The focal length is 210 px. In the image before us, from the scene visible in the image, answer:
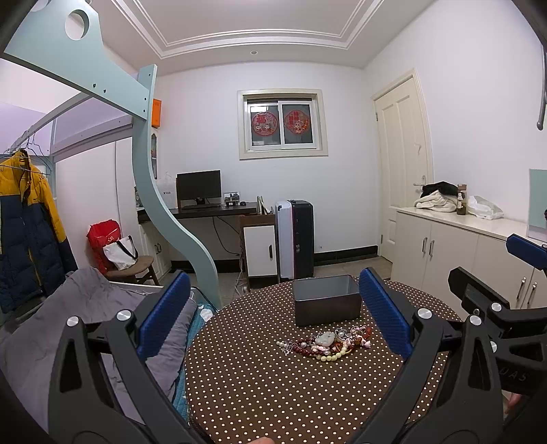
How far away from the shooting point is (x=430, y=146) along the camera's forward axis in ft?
4.499

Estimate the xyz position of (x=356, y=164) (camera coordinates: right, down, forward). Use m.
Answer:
(0.961, -0.565, 2.354)

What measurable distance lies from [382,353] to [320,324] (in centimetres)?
14.7

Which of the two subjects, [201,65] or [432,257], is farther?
[201,65]

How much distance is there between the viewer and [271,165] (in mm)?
2305

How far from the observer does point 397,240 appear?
4.537 ft

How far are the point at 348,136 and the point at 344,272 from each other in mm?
1556

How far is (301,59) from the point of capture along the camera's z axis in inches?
82.78

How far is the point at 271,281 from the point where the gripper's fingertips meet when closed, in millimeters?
1930

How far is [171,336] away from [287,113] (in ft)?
7.966

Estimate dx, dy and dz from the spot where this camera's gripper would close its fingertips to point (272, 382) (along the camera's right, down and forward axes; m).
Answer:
(-0.003, 0.221, 0.109)

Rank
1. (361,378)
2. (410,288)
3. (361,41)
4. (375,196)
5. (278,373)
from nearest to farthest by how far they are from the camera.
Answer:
(361,378)
(278,373)
(410,288)
(361,41)
(375,196)

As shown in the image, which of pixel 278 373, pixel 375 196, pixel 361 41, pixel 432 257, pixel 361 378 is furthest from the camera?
pixel 375 196

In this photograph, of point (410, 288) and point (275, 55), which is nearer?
point (410, 288)

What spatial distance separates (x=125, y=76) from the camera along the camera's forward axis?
1.776 ft

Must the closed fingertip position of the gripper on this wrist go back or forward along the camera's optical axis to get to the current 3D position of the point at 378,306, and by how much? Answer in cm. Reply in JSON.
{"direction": "back", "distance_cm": 5.1}

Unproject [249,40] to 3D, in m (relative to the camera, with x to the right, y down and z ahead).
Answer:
(-0.273, -1.821, 1.692)

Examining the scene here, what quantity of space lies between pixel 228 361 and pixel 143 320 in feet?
1.003

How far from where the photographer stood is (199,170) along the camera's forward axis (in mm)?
2234

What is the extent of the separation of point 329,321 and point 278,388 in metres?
0.189

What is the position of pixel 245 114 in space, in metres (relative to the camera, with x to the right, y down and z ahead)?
(-0.349, -1.139, 2.284)

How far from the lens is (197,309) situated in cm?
82.0

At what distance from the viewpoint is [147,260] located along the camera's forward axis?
4.904ft

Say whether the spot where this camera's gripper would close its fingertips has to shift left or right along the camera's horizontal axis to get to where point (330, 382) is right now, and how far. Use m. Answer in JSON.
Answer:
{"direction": "right", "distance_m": 0.081}

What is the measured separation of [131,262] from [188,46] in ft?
7.339

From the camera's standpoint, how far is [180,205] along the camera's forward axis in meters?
2.189

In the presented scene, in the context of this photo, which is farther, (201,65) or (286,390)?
(201,65)
